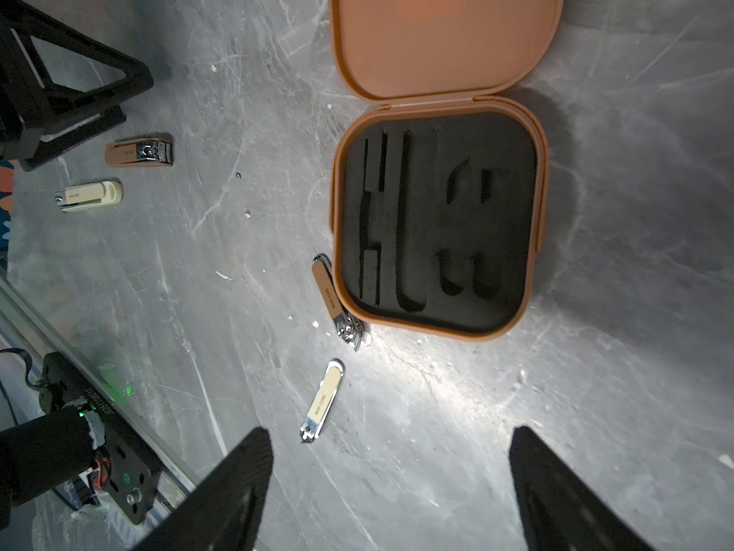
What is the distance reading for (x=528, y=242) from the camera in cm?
13.9

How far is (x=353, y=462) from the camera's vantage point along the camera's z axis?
20.8cm

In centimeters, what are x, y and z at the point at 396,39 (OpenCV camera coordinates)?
(1.5, -10.9, 15.1)

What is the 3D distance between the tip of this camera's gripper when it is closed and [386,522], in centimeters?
14.5

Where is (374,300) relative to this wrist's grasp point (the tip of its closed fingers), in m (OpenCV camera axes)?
(0.002, -0.036, 0.082)

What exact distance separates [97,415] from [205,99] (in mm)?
309

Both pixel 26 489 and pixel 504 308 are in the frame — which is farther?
pixel 26 489

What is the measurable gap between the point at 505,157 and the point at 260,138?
163 millimetres

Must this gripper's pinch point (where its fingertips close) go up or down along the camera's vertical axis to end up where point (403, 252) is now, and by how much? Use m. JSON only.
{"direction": "up", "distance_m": 0.061}

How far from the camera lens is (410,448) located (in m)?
0.190

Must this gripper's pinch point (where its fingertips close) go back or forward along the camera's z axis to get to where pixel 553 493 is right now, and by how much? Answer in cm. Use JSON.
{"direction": "back", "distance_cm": 2.4}

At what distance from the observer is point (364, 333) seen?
19.6 cm

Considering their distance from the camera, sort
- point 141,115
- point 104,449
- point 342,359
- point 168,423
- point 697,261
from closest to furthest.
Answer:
point 697,261 < point 342,359 < point 141,115 < point 168,423 < point 104,449

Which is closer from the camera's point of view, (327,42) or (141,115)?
(327,42)

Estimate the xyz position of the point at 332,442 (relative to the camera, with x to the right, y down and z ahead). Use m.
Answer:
(-0.023, 0.106, 0.214)

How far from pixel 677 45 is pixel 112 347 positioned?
18.15 inches

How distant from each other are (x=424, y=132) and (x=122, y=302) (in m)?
0.318

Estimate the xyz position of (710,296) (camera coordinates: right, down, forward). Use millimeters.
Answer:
(144, 8, 125)

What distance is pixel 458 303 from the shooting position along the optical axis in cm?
15.7

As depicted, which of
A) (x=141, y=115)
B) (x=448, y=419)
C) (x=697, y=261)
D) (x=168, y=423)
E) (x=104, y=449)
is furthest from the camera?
(x=104, y=449)

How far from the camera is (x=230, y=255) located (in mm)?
239

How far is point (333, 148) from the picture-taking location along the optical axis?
195 mm

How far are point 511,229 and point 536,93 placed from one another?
0.063 metres

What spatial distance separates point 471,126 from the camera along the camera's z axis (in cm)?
14.6

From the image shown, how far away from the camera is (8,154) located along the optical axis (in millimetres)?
180

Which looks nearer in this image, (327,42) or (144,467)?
(327,42)

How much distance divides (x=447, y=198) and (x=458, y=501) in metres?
0.161
